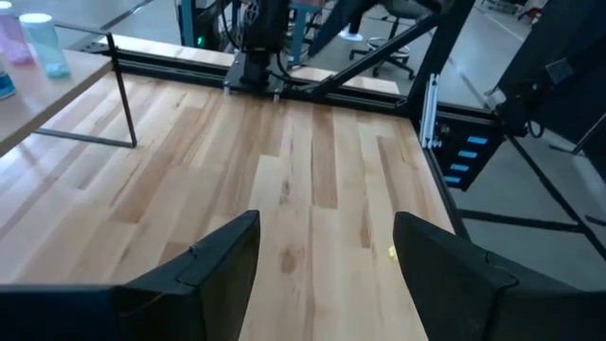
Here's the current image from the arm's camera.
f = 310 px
Q: Is the pink vial left or right of the robot hand?
a: left
b: right
A: a
Q: In this camera frame, is the pink vial above or below where the gripper is pointing, i.e. should it move up or down?
a: up
b: down
A: a
Q: Report the distance the pink vial lies ahead of the fingertips along the gripper's heading.
a: 13.3 centimeters
b: 27.6 centimeters
A: b
